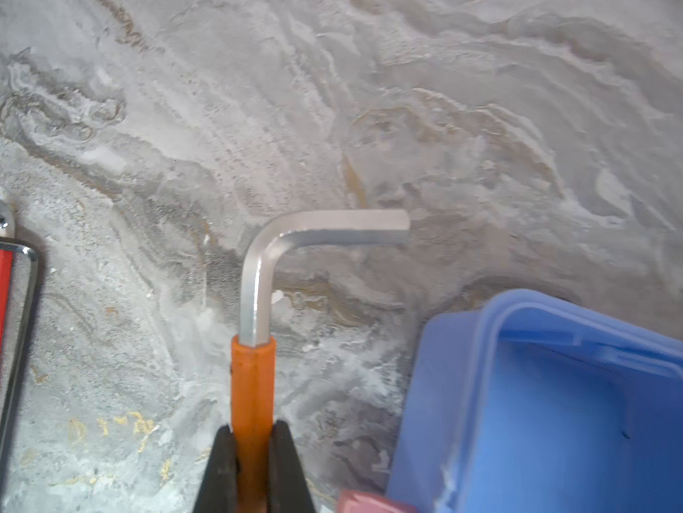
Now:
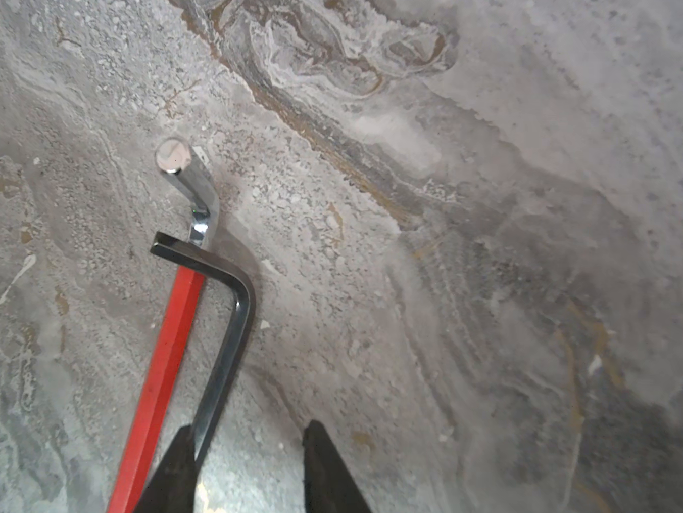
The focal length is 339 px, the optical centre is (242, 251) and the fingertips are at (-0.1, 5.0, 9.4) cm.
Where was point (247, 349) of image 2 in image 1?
[45, 285]
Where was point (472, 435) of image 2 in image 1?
[161, 289]
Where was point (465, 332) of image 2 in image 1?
[150, 242]
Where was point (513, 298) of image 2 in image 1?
[168, 220]
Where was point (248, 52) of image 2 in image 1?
[20, 130]
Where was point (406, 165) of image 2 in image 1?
[111, 170]
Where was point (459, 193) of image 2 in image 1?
[138, 177]
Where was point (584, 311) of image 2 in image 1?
[198, 217]
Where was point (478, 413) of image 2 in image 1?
[162, 278]
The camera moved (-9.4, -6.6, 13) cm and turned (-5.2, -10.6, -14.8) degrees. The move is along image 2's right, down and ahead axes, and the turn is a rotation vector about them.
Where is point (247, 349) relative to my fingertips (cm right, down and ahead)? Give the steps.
In image 1: (45, 285)
Lens distortion: small
Without the rotation = (45, 285) rotated by (5.2, 10.6, 14.8) degrees = (123, 213)
Parallax in y = 213 − 349 = -136 px
Pixels from centre = 213 − 251 = -38 px
Depth = (focal length × move down − pixels from centre × move ahead) / parallax = (339 × (-6.6) − (-38) × 13) / (-136) = (-2237.4 − (-494)) / (-136) = -1743.4 / (-136) = 12.8 cm
Right of the camera ≈ 0.2 cm
Down from the camera ≈ 3.5 cm
From the fingertips = (right, down, depth) − fingertips = (0.2, 3.5, 12.8) − (-0.1, 5.0, 9.4) = (0.3, -1.5, 3.4) cm
Between the fingers? no
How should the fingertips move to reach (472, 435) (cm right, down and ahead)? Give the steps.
In image 1: (161, 289)
Lens distortion: small
Without the rotation = (161, 289) rotated by (5.2, 10.6, 14.8) degrees = (222, 244)
Parallax in x = 222 − 472 = -250 px
Pixels from centre = 222 − 242 = -20 px
Depth = (focal length × move right − pixels from centre × move ahead) / parallax = (339 × (-9.4) − (-20) × 13) / (-250) = (-3186.6 − (-260)) / (-250) = -2926.6 / (-250) = 11.7 cm
Right of the camera ≈ 8.0 cm
Down from the camera ≈ 6.0 cm
From the fingertips = (right, down, depth) − fingertips = (8.0, 6.0, 11.7) − (-0.1, 5.0, 9.4) = (8.1, 1.0, 2.3) cm
Between the fingers? no
